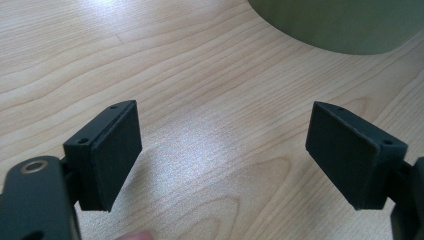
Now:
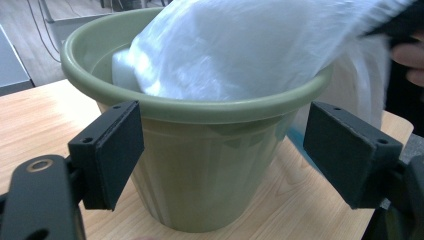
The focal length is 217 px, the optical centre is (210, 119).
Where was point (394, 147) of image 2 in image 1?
on the gripper
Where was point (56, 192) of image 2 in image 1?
on the gripper
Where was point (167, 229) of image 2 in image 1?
[301, 44]
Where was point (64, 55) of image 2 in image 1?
out of view
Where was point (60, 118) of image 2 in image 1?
out of view
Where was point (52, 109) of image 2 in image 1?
out of view
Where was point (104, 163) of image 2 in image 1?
on the gripper
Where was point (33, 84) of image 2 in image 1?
out of view
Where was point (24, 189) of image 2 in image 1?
on the gripper
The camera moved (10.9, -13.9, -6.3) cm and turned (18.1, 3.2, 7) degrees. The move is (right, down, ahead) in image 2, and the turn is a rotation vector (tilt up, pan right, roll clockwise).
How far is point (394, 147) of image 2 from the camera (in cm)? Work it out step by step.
In image 1: it moves with the camera, so can't triangulate
Depth by eye ≈ 6.4 cm
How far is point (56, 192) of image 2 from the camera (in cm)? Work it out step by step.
In image 1: it moves with the camera, so can't triangulate
Depth by eye ≈ 5.3 cm
